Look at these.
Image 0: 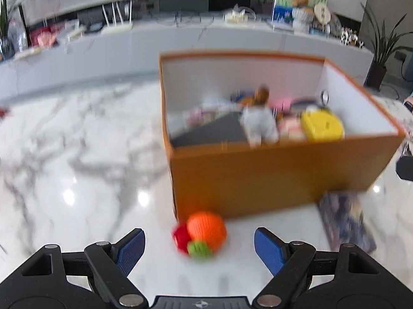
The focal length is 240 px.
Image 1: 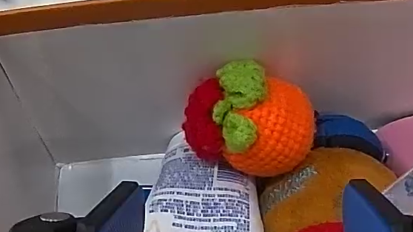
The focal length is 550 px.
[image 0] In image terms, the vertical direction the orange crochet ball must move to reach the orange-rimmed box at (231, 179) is up.
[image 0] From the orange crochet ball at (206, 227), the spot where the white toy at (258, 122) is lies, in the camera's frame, 6.4 centimeters right, 11.3 centimeters up and 5.1 centimeters forward.
